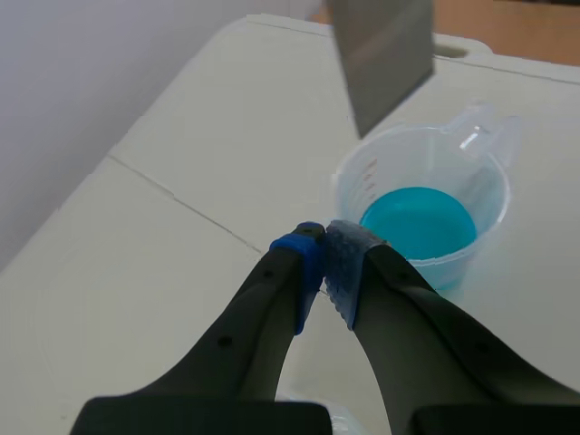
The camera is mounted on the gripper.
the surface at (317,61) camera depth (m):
0.407
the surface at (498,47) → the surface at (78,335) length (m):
0.754
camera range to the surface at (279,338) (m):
0.091
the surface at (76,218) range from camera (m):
0.415
